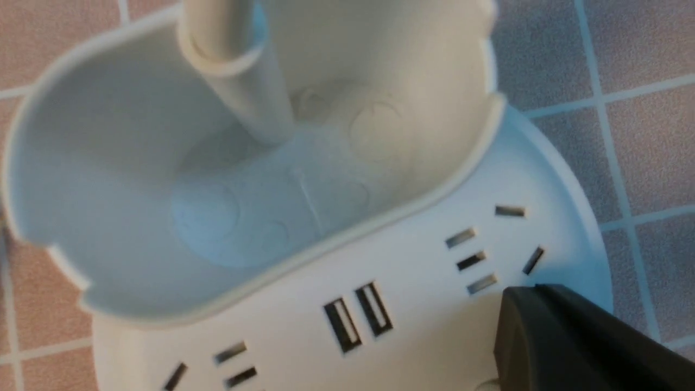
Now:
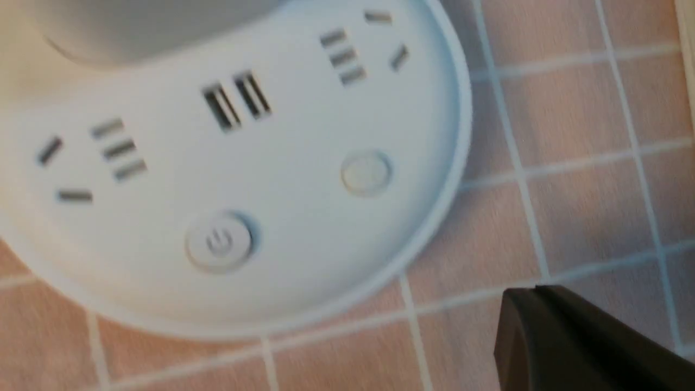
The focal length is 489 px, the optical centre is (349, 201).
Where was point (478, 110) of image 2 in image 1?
[609, 264]
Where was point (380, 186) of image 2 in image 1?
out of view
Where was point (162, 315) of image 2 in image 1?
out of view
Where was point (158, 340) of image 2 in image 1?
out of view
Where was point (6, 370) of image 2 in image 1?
out of view
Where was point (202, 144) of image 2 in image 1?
[324, 365]
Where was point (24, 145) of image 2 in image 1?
[150, 373]
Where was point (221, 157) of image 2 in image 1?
[344, 379]
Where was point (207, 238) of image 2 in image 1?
out of view
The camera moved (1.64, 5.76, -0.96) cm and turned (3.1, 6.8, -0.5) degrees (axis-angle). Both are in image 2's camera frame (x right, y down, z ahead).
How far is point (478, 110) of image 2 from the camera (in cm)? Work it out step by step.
Same point in image 1: (609, 264)
Lens distortion: small
Without the rotation = (609, 264) rotated by (-3.1, -6.8, 0.5) degrees = (540, 289)
Parallax in y = 289 - 110 = 179 px
Pixels from centre = 289 - 201 = 88 px
Depth = (focal length × move down - pixels from centre × move ahead) / parallax = (489 × 5.76 - 88 × (-0.96)) / 179 = (2816.64 - (-84.48)) / 179 = 2901.12 / 179 = 16.2 cm
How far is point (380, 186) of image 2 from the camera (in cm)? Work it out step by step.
Same point in image 1: out of view, so can't triangulate
Depth ≈ 12.5 cm
